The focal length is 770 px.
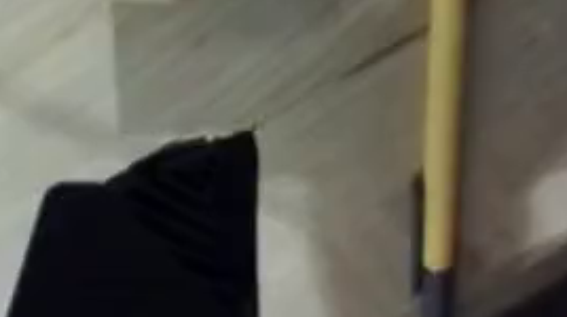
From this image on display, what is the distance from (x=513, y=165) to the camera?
10.14 inches

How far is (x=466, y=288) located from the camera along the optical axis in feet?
0.92

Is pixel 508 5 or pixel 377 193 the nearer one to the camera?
pixel 508 5

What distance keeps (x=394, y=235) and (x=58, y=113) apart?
11.9cm

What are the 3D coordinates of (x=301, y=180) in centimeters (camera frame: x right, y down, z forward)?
(0.6, 0.7, 25.5)

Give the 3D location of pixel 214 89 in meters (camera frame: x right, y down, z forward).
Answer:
(-0.021, -0.022, 0.239)

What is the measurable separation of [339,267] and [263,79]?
7.5cm

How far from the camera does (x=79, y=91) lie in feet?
0.78

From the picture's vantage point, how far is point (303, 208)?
26.0cm

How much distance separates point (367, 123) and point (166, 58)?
67 millimetres

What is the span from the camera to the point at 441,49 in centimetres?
22.9

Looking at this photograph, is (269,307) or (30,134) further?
(269,307)

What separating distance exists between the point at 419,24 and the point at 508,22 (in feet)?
0.09

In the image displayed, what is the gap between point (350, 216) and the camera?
0.26 m

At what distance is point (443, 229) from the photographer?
0.26 m

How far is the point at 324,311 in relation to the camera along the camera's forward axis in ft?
0.92

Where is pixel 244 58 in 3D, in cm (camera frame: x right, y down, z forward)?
(-1.2, -3.1, 23.5)

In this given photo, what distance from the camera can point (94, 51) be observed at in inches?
9.08

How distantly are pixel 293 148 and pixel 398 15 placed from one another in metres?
0.05

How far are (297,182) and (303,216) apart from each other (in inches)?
0.52
